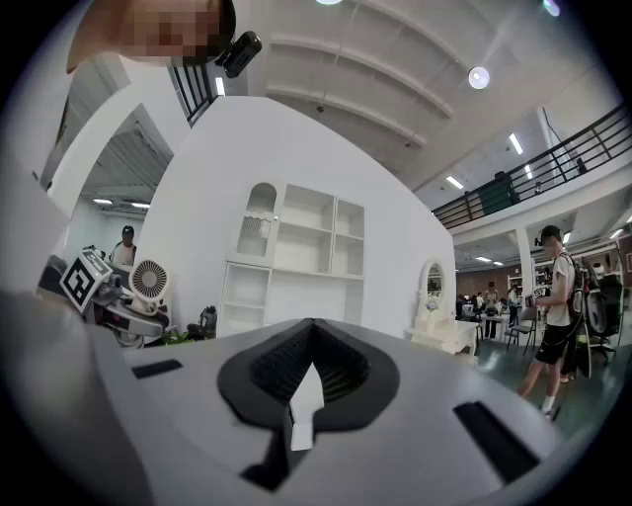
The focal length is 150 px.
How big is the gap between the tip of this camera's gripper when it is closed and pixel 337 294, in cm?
127.0

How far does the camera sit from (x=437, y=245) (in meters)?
1.81

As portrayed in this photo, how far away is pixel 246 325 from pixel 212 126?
6.828ft

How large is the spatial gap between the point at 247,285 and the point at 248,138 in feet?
4.86

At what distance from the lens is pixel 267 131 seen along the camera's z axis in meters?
1.38

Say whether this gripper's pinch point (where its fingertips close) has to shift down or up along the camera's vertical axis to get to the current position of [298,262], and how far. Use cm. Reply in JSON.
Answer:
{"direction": "down", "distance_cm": 6.7}

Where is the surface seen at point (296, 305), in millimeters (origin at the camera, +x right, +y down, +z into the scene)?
(-165, 480, 1187)

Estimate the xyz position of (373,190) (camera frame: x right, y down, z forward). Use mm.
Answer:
(669, -677, 1624)

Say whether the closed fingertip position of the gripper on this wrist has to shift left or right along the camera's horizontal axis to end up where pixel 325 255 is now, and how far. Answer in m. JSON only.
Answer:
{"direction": "right", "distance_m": 0.076}

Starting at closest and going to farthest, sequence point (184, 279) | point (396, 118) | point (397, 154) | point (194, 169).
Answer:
point (184, 279), point (194, 169), point (396, 118), point (397, 154)

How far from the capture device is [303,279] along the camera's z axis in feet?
4.09

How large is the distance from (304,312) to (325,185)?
1219 mm

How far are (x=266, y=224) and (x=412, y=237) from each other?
167.5cm

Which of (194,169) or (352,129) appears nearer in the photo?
(194,169)

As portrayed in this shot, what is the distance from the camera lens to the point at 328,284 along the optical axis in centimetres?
130.1

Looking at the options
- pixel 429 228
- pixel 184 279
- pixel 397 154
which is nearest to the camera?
pixel 184 279

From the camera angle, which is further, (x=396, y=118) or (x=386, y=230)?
(x=396, y=118)

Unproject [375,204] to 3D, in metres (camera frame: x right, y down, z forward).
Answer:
(0.666, -0.496, 1.582)

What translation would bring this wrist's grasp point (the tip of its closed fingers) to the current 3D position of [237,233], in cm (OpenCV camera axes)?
(-50.2, -14.6, 78.9)

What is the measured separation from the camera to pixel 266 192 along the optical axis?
1039 mm

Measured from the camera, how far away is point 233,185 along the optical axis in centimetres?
118.9

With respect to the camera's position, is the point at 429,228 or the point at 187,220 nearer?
the point at 187,220

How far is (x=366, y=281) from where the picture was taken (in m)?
1.36

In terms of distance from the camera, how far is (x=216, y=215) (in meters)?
1.11

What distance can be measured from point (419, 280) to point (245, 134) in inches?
102.28

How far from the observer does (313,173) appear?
4.695 feet

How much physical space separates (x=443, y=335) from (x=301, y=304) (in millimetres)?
1413
